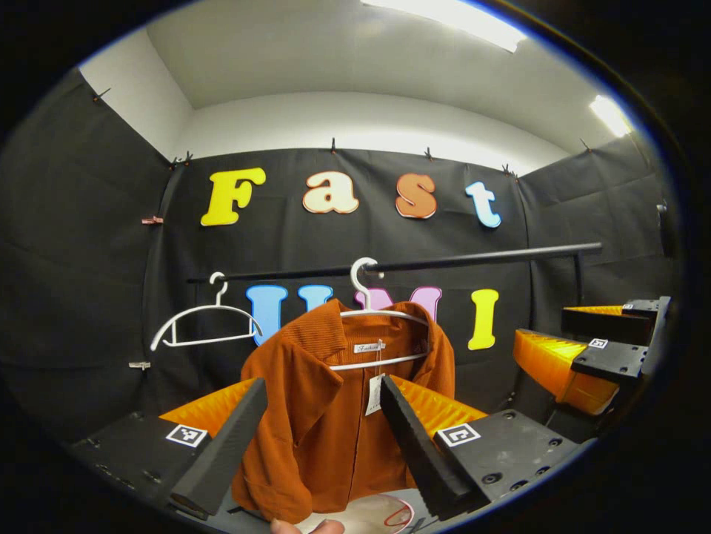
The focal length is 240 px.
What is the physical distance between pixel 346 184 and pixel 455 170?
0.550 meters

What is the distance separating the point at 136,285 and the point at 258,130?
1.444 metres

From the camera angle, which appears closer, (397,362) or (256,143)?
(397,362)

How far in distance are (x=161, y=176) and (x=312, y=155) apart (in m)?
0.801

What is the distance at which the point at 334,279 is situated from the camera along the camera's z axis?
878 mm

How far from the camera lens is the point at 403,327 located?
15.45 inches

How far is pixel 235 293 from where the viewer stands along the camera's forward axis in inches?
32.20

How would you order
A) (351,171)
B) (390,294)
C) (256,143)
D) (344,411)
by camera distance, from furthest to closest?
(256,143) > (351,171) > (390,294) > (344,411)

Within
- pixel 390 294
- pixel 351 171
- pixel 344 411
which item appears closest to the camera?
pixel 344 411

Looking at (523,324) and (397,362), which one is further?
(523,324)

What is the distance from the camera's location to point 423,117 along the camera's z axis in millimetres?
1484

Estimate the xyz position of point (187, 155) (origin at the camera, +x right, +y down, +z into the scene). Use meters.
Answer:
(-0.896, -0.722, 0.926)

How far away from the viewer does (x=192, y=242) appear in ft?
2.739

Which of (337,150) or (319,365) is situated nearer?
(319,365)

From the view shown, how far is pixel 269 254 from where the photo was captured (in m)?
0.877

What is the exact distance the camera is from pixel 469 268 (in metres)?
0.895

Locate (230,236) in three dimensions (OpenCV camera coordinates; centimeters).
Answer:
(-50.8, -14.8, 86.7)

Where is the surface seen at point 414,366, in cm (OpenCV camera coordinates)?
(11.1, 20.0, 38.2)

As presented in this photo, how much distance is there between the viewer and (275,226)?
35.62 inches

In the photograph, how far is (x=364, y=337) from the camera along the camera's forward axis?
1.229ft

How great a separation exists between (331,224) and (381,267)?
62.1 centimetres

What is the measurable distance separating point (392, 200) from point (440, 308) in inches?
21.10

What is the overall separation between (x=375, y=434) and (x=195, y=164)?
56.95 inches
